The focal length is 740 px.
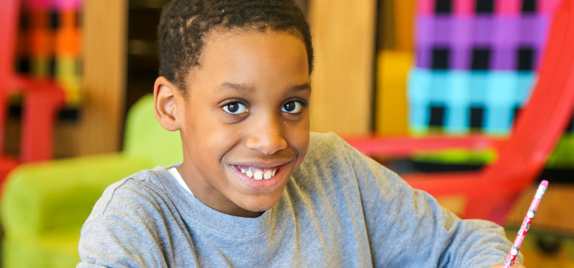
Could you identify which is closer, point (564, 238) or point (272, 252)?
point (272, 252)

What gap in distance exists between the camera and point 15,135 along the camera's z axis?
3.90 m

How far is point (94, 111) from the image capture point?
3570mm

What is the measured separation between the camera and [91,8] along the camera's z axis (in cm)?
353

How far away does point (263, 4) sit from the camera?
767 mm

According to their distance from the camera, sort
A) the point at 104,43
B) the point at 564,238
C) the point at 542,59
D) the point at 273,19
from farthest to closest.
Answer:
the point at 104,43, the point at 564,238, the point at 542,59, the point at 273,19

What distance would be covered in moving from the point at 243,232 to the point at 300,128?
5.2 inches

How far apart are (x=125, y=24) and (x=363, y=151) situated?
1.87m

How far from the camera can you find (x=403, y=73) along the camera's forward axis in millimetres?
2757

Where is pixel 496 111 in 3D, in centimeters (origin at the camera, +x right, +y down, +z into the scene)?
(66, -7, 231)

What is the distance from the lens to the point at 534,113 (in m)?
1.94

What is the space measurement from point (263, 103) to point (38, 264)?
1624 mm

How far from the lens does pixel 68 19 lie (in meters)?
3.62

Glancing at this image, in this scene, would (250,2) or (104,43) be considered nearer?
(250,2)

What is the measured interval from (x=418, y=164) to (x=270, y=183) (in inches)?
69.5

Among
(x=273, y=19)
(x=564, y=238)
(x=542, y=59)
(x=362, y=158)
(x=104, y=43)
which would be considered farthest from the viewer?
(x=104, y=43)

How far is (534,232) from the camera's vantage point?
2686 millimetres

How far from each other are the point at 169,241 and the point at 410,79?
176 centimetres

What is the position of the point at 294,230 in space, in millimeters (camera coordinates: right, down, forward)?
(9, 115, 872)

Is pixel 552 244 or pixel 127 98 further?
pixel 127 98

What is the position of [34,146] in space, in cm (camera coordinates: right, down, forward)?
(-100, 5, 296)

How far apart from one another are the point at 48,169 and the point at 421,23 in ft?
4.13

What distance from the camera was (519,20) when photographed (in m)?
2.29
